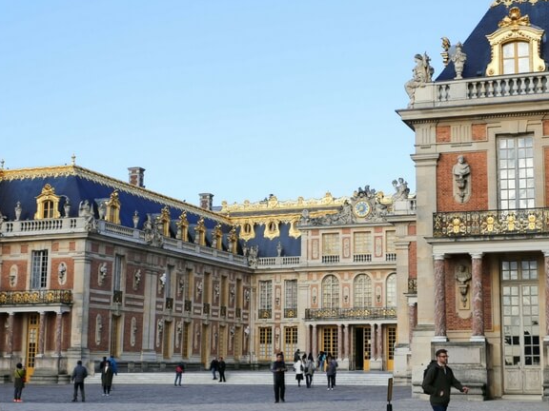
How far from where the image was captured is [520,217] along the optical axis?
82.2 feet

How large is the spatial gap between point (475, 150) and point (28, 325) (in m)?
29.8

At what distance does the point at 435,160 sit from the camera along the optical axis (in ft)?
87.6

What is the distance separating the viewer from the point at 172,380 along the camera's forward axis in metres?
45.6

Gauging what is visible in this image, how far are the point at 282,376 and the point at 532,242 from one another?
7873 mm

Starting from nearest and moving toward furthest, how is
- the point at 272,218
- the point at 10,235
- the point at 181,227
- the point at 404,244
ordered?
the point at 404,244 < the point at 10,235 < the point at 181,227 < the point at 272,218

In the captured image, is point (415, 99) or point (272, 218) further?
point (272, 218)

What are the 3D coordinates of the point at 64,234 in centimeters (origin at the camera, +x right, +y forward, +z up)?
(-1077, 4749, -149)

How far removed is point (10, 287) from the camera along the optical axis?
4854 cm

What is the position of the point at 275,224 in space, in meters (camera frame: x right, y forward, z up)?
(0.11, 69.19, -1.39)

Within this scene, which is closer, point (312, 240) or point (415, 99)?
point (415, 99)

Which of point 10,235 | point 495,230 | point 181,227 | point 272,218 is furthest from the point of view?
point 272,218

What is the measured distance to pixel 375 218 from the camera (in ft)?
210

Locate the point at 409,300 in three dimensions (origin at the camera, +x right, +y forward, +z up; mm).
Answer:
(5606, 38279, -3942)

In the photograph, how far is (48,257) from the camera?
1893 inches

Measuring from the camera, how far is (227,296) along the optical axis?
63.8 meters

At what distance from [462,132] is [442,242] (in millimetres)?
3425

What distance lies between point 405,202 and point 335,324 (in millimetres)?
25421

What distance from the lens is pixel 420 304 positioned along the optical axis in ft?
90.6

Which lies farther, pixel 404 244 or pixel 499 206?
pixel 404 244

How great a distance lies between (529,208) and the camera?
2518 centimetres

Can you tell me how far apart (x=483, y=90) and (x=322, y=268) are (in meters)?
39.4

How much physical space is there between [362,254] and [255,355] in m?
10.7
